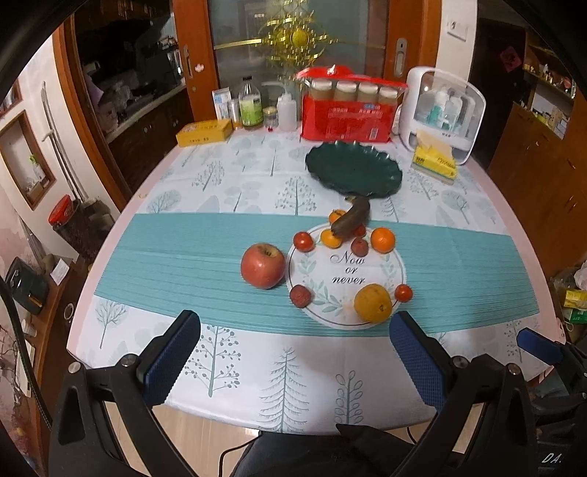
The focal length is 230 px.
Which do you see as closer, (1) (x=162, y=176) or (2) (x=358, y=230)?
(2) (x=358, y=230)

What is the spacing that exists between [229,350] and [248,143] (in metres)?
0.589

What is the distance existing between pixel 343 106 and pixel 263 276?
50.6cm

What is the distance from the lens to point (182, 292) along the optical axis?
0.339 meters

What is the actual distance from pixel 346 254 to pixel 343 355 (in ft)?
0.563

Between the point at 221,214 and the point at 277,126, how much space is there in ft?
1.474

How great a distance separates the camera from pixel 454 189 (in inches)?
19.55

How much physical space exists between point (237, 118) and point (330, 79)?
0.361 metres

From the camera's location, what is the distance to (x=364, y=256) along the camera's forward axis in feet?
1.231

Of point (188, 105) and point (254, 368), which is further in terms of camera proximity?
point (188, 105)

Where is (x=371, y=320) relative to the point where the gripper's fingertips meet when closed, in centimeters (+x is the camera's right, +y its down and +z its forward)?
(10.7, 6.2, 15.1)

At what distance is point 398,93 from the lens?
1.619 ft

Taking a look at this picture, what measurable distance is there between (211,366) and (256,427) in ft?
0.347

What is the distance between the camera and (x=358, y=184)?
48.8cm

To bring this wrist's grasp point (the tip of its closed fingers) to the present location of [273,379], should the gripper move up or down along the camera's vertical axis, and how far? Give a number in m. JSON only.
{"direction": "down", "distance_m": 0.137}

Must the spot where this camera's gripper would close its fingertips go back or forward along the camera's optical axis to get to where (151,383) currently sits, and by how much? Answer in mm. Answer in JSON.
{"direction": "back", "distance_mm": 71}

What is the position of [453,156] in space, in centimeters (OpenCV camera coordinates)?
(54.7, -31.3, 57.3)

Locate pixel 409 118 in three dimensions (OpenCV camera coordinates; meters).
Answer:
(0.357, -0.396, 0.535)

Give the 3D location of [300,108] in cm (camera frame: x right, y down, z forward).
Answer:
(3.1, -51.8, 71.5)

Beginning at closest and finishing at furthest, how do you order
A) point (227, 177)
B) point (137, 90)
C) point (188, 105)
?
point (227, 177) → point (137, 90) → point (188, 105)

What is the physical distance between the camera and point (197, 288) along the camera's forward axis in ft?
1.130

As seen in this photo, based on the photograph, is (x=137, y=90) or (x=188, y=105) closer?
(x=137, y=90)

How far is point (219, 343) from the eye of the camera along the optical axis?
0.953 ft

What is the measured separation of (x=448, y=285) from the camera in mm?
332

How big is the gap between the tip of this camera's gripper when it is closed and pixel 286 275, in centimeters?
22.7

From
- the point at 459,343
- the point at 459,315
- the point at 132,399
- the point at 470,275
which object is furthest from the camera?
the point at 470,275

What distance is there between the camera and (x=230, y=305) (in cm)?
32.7
